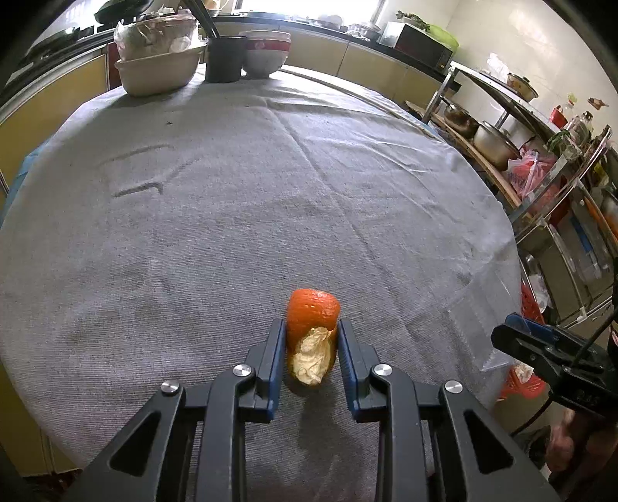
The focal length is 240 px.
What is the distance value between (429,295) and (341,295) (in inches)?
3.30

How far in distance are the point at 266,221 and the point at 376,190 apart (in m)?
0.13

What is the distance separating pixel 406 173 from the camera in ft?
0.94

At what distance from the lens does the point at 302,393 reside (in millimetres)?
120

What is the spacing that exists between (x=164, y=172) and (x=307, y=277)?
164 millimetres

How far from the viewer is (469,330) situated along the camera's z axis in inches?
6.91

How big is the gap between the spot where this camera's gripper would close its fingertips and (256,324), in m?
0.03

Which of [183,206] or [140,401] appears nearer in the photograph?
[140,401]

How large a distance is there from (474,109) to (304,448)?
69.99 inches

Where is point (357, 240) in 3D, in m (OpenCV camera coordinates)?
(0.040, -0.020, 0.192)

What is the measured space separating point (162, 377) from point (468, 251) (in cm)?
31.3

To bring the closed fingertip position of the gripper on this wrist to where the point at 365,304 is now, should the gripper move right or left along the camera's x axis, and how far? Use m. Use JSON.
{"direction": "right", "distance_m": 0.040}

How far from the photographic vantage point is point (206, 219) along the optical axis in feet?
0.54

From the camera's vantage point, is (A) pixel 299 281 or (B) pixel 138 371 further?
(A) pixel 299 281

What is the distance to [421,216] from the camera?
240mm

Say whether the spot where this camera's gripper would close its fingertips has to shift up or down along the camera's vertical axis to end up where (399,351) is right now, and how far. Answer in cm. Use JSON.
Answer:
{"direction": "down", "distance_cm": 2.6}

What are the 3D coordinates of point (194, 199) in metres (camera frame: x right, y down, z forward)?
(-0.092, -0.053, 0.171)

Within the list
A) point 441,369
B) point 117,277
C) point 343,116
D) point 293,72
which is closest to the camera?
point 117,277

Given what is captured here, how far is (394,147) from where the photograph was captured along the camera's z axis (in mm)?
325

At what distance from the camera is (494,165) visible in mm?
647

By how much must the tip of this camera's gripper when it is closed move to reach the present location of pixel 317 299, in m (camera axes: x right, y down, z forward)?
(0.005, -0.017, -0.011)

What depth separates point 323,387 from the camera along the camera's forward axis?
12.5 cm

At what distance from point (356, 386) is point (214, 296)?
0.330 feet

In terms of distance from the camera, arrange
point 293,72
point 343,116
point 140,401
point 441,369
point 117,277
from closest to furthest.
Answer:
point 140,401 → point 117,277 → point 441,369 → point 343,116 → point 293,72

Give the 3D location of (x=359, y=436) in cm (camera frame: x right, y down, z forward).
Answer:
(3.0, 10.3, 11.2)

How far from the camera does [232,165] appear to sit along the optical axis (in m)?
0.20
